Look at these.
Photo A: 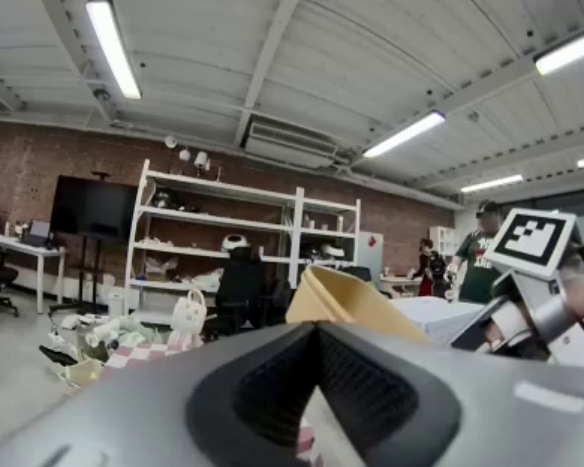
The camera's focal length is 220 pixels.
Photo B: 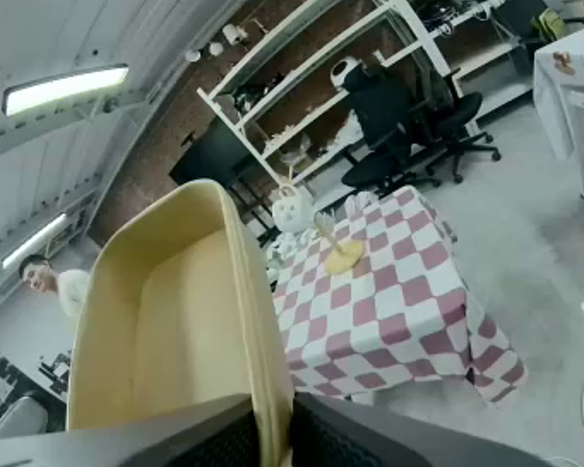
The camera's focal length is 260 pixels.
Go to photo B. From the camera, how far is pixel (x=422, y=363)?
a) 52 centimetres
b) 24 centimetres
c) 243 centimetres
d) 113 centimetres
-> a
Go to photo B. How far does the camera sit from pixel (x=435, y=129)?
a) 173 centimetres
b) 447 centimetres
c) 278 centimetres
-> a
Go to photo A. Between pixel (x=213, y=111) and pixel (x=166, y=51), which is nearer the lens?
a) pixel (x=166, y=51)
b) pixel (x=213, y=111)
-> a
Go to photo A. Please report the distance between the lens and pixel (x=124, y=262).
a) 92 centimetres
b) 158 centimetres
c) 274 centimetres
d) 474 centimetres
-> c
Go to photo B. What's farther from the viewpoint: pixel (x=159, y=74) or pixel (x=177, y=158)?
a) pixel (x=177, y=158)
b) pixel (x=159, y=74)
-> a
